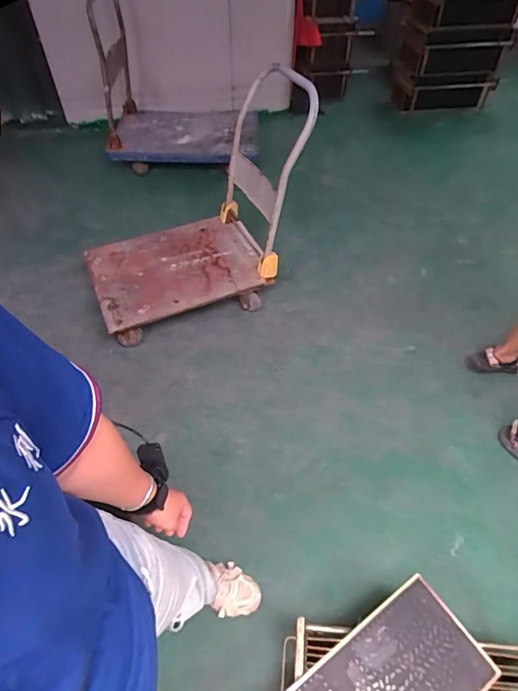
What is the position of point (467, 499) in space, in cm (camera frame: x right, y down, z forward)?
(64.9, 47.8, 132.4)

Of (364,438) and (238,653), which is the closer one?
(238,653)

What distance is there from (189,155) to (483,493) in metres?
2.113

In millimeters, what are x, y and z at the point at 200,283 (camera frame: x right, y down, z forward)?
(-225, -239, 1641)

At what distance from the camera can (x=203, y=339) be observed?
1.674m

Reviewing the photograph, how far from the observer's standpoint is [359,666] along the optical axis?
88.3 centimetres

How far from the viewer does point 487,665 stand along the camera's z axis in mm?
880

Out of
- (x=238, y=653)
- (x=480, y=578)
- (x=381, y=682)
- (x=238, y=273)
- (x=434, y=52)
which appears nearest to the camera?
(x=381, y=682)

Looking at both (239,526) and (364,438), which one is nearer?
(239,526)

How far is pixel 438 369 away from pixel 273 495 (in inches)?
30.90

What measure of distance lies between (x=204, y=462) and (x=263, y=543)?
0.309 metres

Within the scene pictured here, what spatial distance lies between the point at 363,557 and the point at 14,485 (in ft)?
3.903

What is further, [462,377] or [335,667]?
[462,377]

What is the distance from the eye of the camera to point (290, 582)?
3.813ft

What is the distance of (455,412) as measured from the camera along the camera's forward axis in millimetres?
1503

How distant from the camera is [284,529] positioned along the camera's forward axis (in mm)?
1266

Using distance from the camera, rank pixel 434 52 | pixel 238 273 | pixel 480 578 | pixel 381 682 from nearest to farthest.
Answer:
pixel 381 682 < pixel 480 578 < pixel 238 273 < pixel 434 52

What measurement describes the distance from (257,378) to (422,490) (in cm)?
66.7

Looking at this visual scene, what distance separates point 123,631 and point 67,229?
7.079 ft

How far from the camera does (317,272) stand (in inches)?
77.52

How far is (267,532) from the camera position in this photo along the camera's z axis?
4.120ft

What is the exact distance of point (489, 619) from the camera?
3.683ft

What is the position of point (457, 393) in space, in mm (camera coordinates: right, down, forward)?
(721, 173, 1543)
